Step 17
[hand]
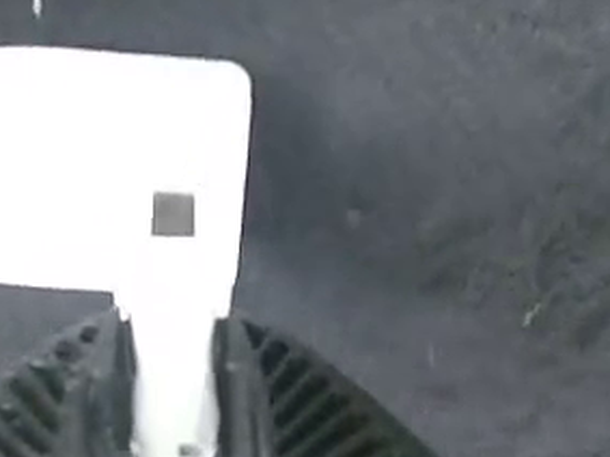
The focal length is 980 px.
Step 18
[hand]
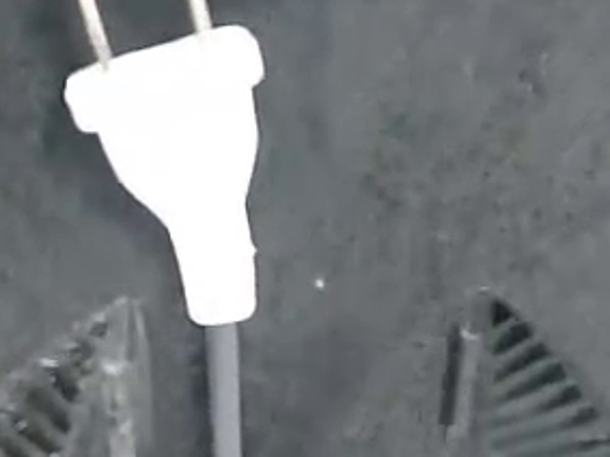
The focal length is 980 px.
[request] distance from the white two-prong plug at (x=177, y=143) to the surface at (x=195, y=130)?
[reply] The real-world distance between the white two-prong plug at (x=177, y=143) and the surface at (x=195, y=130) is approximately 0.1 inches.
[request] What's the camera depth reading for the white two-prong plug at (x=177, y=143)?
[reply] The distance between the lens and the white two-prong plug at (x=177, y=143) is 4.8 inches.
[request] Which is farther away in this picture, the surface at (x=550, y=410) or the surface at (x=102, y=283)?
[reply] Between the surface at (x=550, y=410) and the surface at (x=102, y=283), the more distant from the lens is the surface at (x=102, y=283).
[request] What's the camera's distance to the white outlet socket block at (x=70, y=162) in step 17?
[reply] The white outlet socket block at (x=70, y=162) in step 17 lies at roughly 5.1 inches from the camera.
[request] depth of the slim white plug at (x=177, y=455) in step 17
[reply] The slim white plug at (x=177, y=455) in step 17 sits 4.8 inches from the camera.
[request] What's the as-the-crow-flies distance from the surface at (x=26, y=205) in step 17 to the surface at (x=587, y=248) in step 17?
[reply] The distance separating the surface at (x=26, y=205) in step 17 and the surface at (x=587, y=248) in step 17 is roughly 3.4 inches.
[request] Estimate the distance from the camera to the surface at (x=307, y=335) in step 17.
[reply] Along the camera's viewing axis, the surface at (x=307, y=335) in step 17 is 6.6 inches out.
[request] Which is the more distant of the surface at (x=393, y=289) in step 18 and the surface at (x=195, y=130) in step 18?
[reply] From the camera's viewpoint, the farther of the surface at (x=393, y=289) in step 18 and the surface at (x=195, y=130) in step 18 is the surface at (x=393, y=289) in step 18.
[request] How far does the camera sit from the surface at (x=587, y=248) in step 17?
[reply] The surface at (x=587, y=248) in step 17 sits 6.1 inches from the camera.
